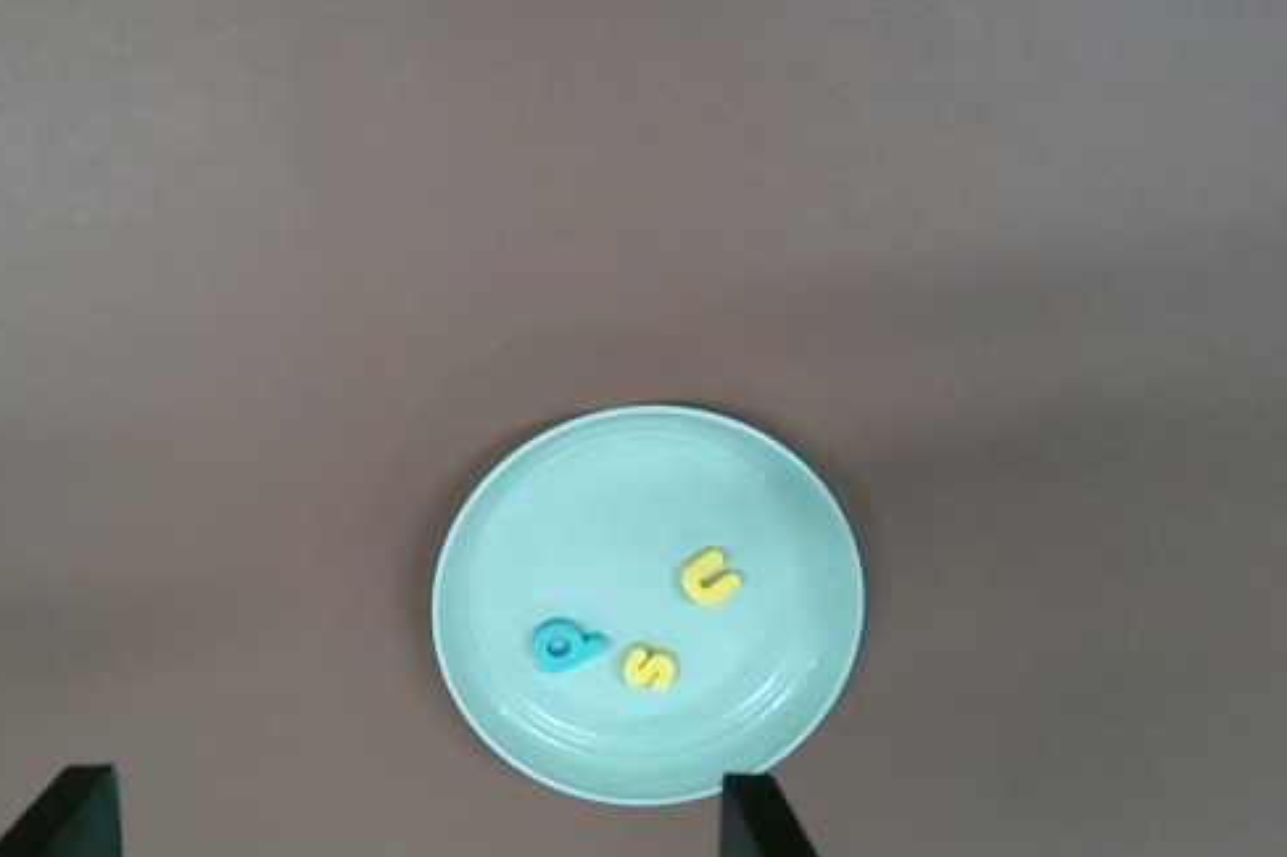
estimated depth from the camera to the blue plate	48.1 cm.
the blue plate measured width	19.6 cm.
